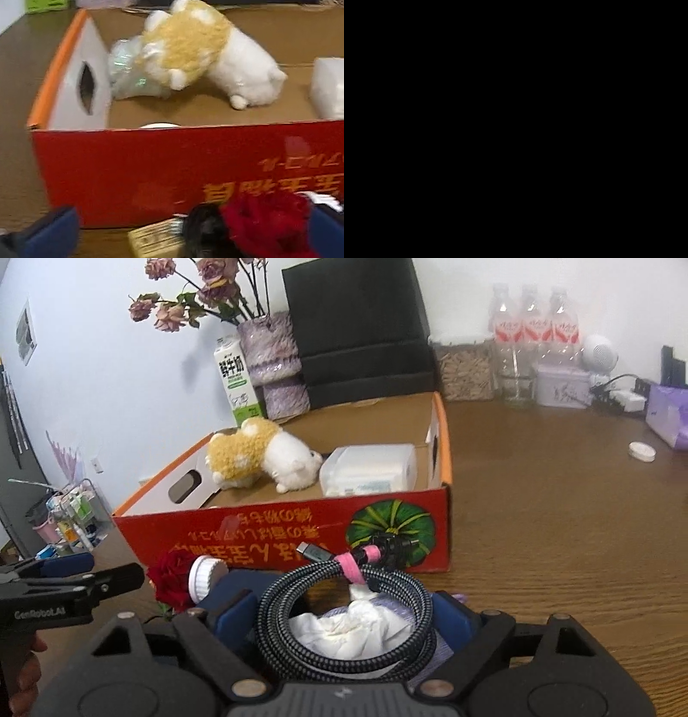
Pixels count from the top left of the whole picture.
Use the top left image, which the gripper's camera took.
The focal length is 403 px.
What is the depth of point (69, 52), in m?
0.289
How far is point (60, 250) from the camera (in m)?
0.129
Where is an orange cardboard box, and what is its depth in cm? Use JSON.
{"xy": [253, 170], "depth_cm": 21.4}
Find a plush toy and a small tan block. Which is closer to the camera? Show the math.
Plush toy: at (202, 51), depth ≈ 31.8 cm
Small tan block: at (154, 237), depth ≈ 21.1 cm
Depths: 21.1 < 31.8
Closer: small tan block
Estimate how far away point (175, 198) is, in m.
0.219
